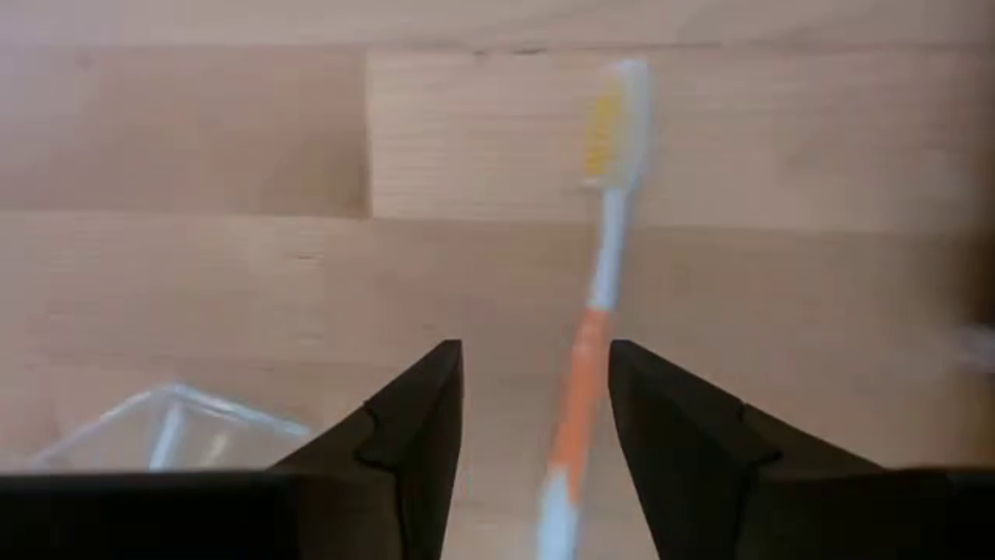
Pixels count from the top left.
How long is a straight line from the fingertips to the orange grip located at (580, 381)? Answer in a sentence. The distance from the fingertips to the orange grip located at (580, 381) is 47 mm.
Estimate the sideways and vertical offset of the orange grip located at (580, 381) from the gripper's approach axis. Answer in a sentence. The alignment correction needed for the orange grip located at (580, 381) in gripper coordinates is 15 mm right and 27 mm down.
